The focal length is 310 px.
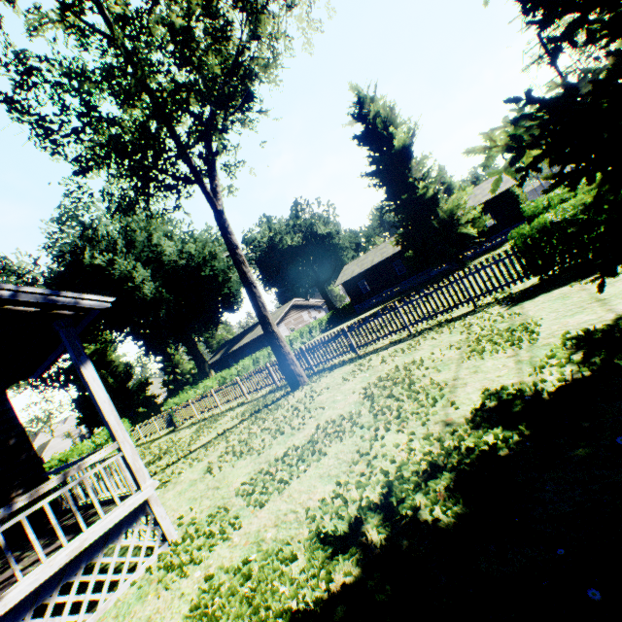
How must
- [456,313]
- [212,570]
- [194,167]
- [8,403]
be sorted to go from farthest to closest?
[194,167]
[456,313]
[8,403]
[212,570]

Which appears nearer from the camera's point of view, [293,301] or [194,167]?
[194,167]

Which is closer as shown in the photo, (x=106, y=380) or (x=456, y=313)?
(x=456, y=313)

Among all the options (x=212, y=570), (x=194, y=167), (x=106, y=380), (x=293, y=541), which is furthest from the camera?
(x=106, y=380)

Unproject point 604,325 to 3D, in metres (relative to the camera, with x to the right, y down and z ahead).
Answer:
(4.83, 0.23, 5.12)

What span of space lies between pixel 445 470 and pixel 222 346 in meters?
54.3

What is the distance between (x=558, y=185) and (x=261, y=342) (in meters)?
39.3

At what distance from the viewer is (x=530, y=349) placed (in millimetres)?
5691

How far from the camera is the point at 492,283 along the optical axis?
10570mm

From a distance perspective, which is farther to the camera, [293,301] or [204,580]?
[293,301]

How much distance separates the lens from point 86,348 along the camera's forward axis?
51.7 m

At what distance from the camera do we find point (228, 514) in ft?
18.0

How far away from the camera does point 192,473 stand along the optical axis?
29.7 ft

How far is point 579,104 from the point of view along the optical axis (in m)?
3.75

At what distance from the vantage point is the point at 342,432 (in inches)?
247

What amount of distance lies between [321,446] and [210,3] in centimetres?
1601

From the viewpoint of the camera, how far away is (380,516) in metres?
3.49

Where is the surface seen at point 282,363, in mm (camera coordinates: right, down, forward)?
(-1212, 2239, 13148)

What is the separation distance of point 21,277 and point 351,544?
44326 mm

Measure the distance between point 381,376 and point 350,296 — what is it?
32070mm

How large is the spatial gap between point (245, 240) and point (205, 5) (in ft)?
179

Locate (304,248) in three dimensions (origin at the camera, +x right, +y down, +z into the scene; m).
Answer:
(-1.11, -10.97, 54.41)

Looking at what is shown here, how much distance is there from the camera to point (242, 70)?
15.4 m
